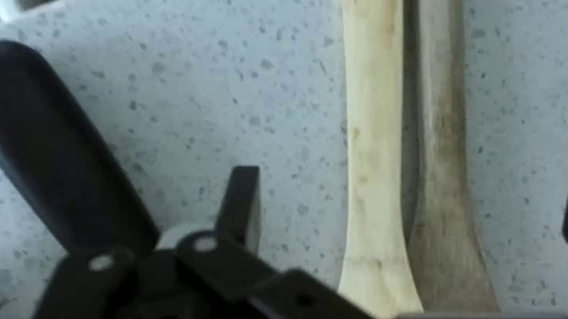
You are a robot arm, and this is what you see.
[request] Determine the distance from the pale handle near (373, 84) to point (252, 65).
[reply] Approx. 4.8 cm.
[request] i need the depth for point (112, 3)
[reply] Approx. 20.0 cm.
[request] please estimate depth for the pale handle near (373, 84)
[reply] Approx. 22.1 cm.
[request] Estimate how far point (28, 5) lies from the darker handle near (440, 84) in the physical scene.
[reply] Approx. 22.0 cm.
[request] Roughly how far is point (112, 3) from point (267, 119) in the actual scene?
[reply] Approx. 6.9 cm.
[request] Going by depth from the camera, is point (10, 116) the nearer one relative to point (252, 65)?
[reply] Yes.
